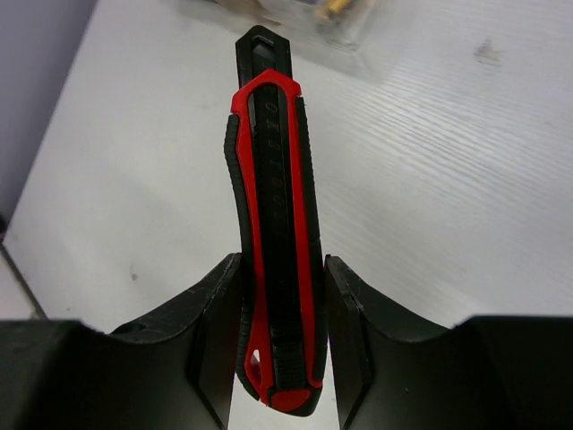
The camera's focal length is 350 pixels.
Input: The red-and-black utility knife @ [273, 224], length end to end? Tell me briefly.
Output: Along its longest axis, the red-and-black utility knife @ [273, 224] measures 155 mm.
Input: In this picture, how far from the camera is the red-and-black utility knife @ [273, 224]? Tell me briefly.
Output: Along the camera's viewing axis, the red-and-black utility knife @ [273, 224] is 135 mm out.
Input: Quick check: width of the red-and-black utility knife @ [273, 224]? Tell me briefly.
Output: The span of the red-and-black utility knife @ [273, 224] from edge to edge is 30 mm.
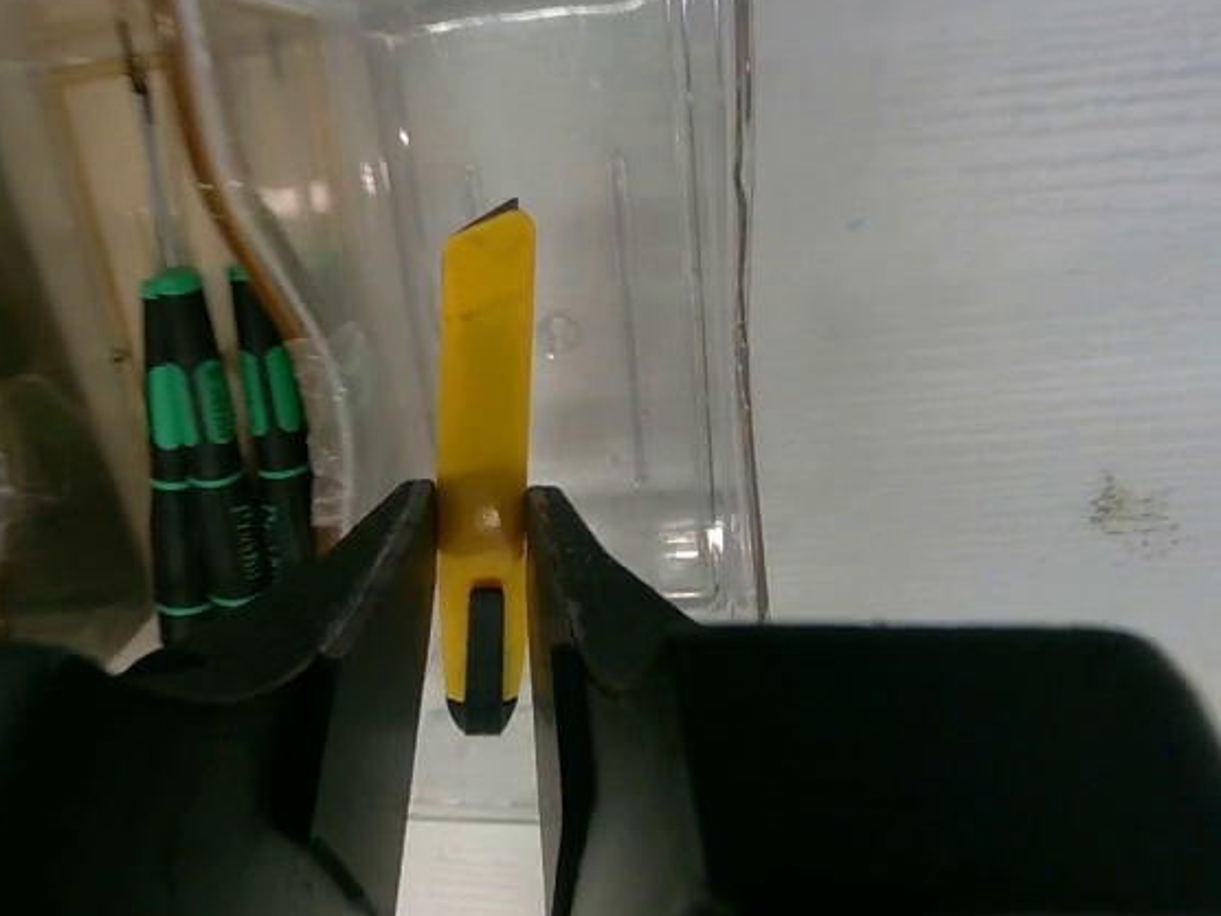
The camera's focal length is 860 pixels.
Input: The yellow utility knife @ [488, 337], length end to end? Tell me briefly.
Output: Along its longest axis, the yellow utility knife @ [488, 337] measures 83 mm.
Input: In this picture, how far from the camera is the amber bin @ [14, 106]? Tell me briefly.
Output: Along the camera's viewing axis, the amber bin @ [14, 106] is 192 mm out.
Input: Quick check: width of the yellow utility knife @ [488, 337]? Tell me briefly.
Output: The span of the yellow utility knife @ [488, 337] from edge to edge is 15 mm.
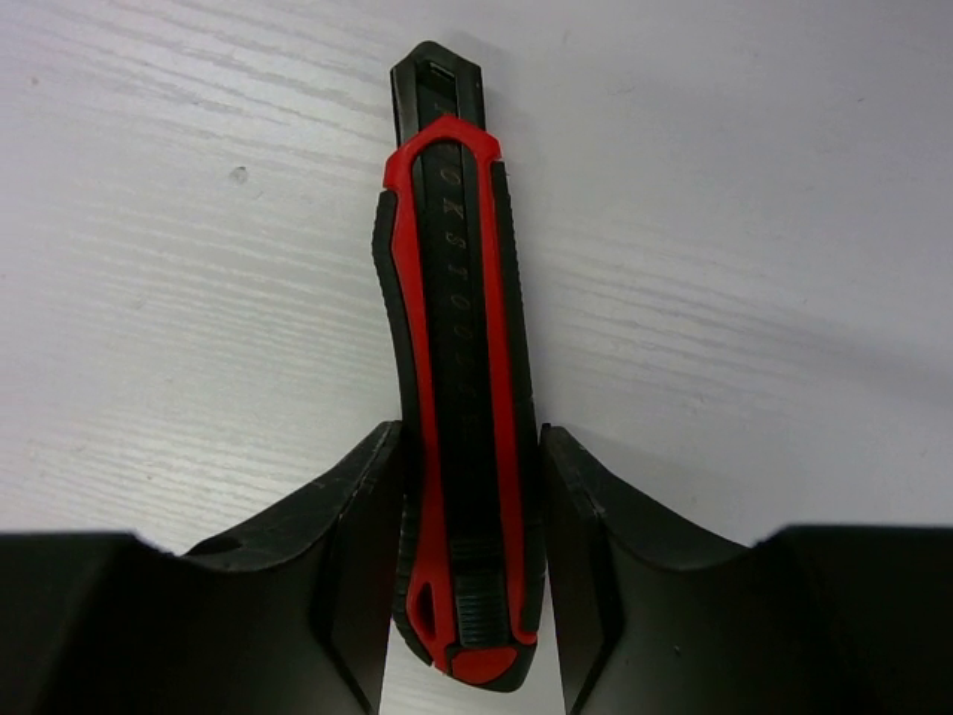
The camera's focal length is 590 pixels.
Input: The red-and-black knife @ [454, 343], length end to end? Tell me briefly.
Output: Along its longest axis, the red-and-black knife @ [454, 343] measures 151 mm.
Input: In this picture, how far from the camera is the worktop @ [775, 222]? Tell me briefly.
Output: Along the camera's viewing axis, the worktop @ [775, 222] is 144 mm out.
Input: Quick check: width of the red-and-black knife @ [454, 343]? Tell me briefly.
Output: The span of the red-and-black knife @ [454, 343] from edge to edge is 31 mm.
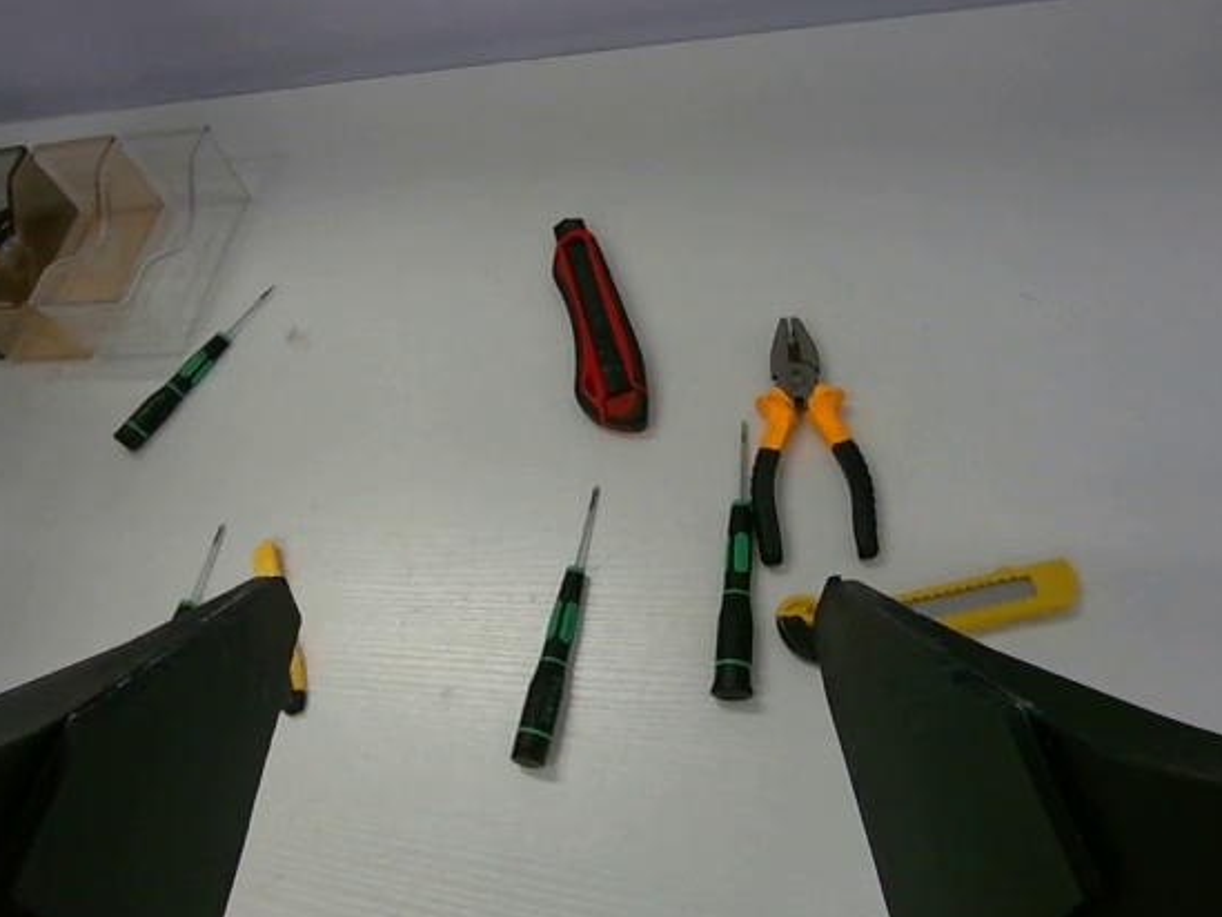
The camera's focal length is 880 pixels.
Input: In this picture, how far from the camera is the red utility knife @ [604, 328]? Tell me briefly.
Output: Along the camera's viewing axis, the red utility knife @ [604, 328] is 487 mm out.
Input: Quick check: width of the red utility knife @ [604, 328]? Tell me briefly.
Output: The span of the red utility knife @ [604, 328] from edge to edge is 32 mm.
